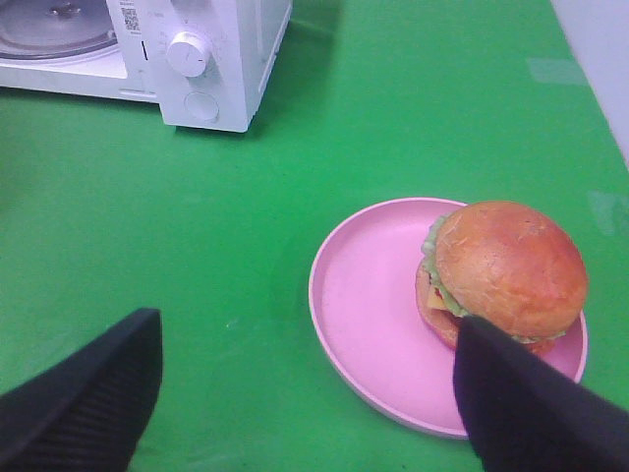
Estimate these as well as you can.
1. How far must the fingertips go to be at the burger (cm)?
~22.5 centimeters
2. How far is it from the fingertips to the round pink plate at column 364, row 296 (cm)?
~28.8 centimeters
